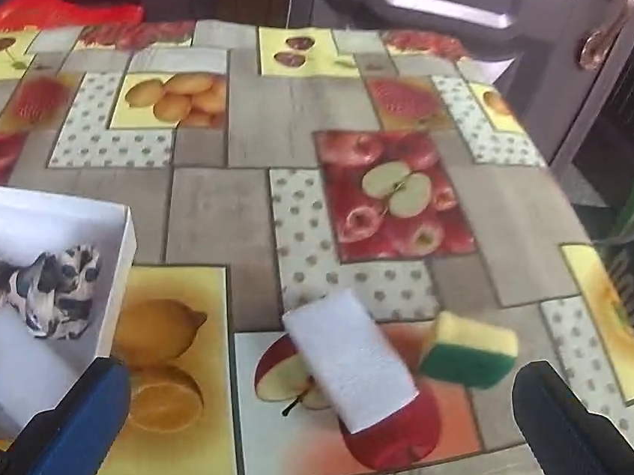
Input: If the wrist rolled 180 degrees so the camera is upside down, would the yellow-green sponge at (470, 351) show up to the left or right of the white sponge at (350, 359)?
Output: Left.
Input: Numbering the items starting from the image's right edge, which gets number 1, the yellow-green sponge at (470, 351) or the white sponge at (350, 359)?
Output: The yellow-green sponge.
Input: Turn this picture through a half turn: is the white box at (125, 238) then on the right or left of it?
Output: Right.
